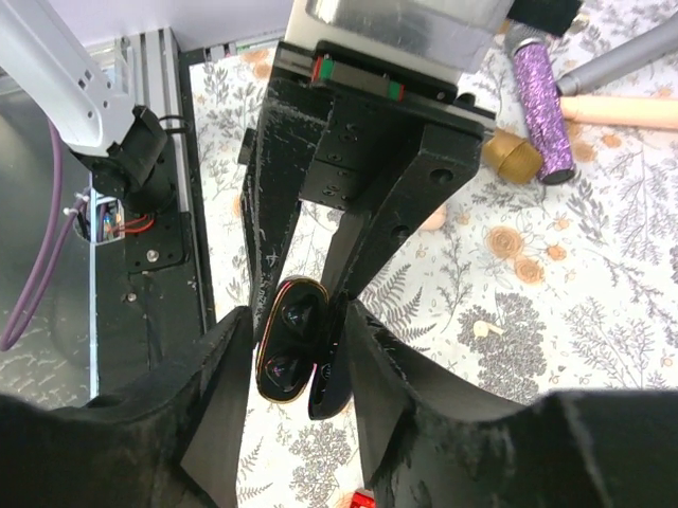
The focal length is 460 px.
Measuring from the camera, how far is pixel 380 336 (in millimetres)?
113

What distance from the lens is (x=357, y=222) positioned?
19.4cm

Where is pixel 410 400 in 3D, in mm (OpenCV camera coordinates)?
(11, 24, 74)

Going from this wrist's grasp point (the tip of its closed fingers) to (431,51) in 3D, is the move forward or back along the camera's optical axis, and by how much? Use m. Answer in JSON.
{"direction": "back", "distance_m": 0.035}

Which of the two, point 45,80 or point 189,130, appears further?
point 189,130

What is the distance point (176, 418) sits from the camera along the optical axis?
0.206ft

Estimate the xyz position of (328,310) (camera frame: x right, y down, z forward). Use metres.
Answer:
(-0.005, 0.024, 0.195)

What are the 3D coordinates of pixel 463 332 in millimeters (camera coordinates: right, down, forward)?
(129, 83, 491)

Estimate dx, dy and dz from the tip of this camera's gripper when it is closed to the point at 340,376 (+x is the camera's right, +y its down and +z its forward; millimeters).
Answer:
(13, 27, 29)

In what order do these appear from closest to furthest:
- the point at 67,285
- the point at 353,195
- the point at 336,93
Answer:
1. the point at 336,93
2. the point at 353,195
3. the point at 67,285

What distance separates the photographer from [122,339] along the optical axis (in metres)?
0.493

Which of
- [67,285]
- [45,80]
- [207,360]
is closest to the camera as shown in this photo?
[207,360]

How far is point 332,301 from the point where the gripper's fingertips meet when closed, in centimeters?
4.8

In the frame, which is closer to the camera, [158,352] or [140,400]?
[140,400]

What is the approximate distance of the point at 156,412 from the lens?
0.062 metres

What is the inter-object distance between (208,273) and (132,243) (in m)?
0.100

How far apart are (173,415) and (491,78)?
2.163ft

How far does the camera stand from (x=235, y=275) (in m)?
0.524

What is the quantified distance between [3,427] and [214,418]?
2.19 inches

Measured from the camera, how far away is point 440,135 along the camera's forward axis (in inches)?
5.97

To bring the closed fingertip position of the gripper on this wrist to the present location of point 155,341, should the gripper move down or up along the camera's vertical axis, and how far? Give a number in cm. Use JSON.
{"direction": "down", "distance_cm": 7.7}

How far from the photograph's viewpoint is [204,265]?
537mm

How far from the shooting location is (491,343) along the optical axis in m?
0.486

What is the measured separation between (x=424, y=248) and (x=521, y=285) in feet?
0.361

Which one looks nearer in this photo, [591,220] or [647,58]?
[591,220]

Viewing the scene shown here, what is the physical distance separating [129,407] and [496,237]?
1.690 feet

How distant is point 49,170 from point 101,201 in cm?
10.2
